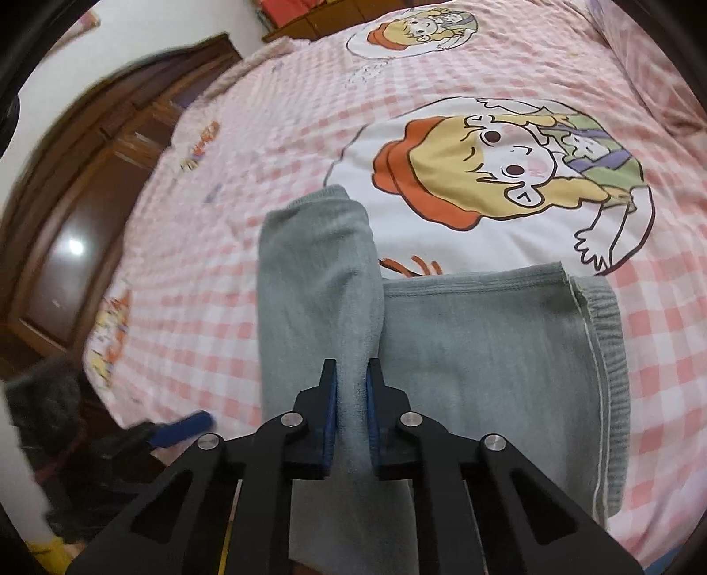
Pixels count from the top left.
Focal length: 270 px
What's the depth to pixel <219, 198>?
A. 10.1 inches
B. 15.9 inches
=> B
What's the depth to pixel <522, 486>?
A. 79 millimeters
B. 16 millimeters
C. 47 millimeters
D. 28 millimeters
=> C
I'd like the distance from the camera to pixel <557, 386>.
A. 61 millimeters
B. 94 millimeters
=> B
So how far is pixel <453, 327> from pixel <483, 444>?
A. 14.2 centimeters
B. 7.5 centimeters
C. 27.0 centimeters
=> B
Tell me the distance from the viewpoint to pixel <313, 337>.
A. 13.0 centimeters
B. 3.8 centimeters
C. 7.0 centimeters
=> A
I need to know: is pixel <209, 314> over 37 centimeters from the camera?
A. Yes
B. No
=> B
